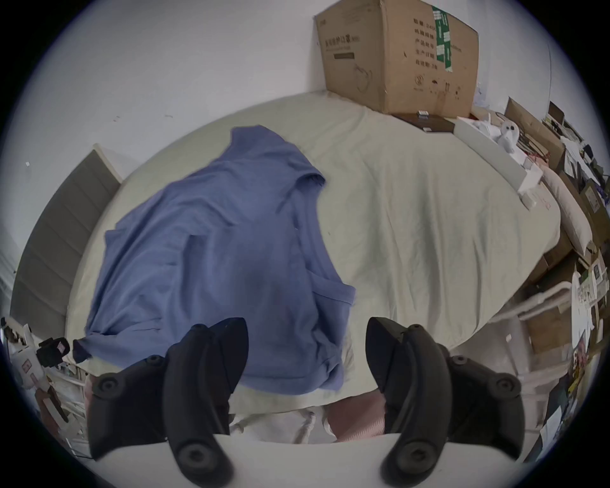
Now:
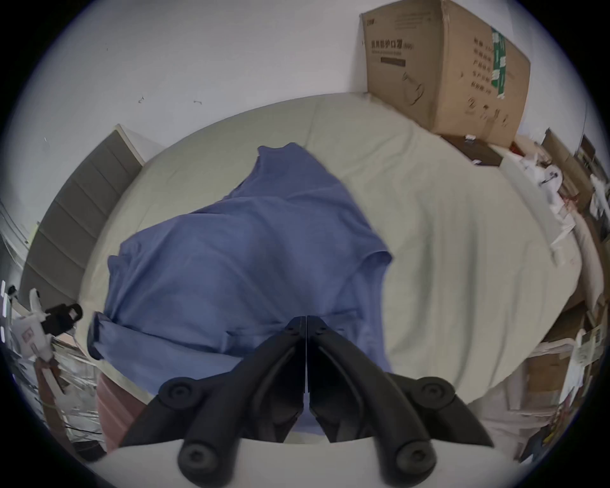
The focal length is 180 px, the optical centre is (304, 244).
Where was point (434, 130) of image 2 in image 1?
[385, 111]
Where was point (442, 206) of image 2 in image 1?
[388, 163]
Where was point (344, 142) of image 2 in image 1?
[299, 130]
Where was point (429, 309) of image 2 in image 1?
[383, 242]
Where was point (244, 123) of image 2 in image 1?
[213, 129]
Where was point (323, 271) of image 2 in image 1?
[276, 222]
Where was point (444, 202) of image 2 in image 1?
[391, 160]
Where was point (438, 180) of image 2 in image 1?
[386, 145]
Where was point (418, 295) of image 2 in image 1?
[369, 231]
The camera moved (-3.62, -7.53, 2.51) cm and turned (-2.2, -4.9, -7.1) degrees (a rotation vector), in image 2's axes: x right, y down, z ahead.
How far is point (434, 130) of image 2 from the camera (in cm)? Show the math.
In image 1: (385, 111)
Lens distortion: too large to triangulate
Depth by eye ≈ 39.4 cm
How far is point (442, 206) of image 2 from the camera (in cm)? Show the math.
In image 1: (388, 163)
Lens distortion: too large to triangulate
Depth by eye ≈ 24.9 cm
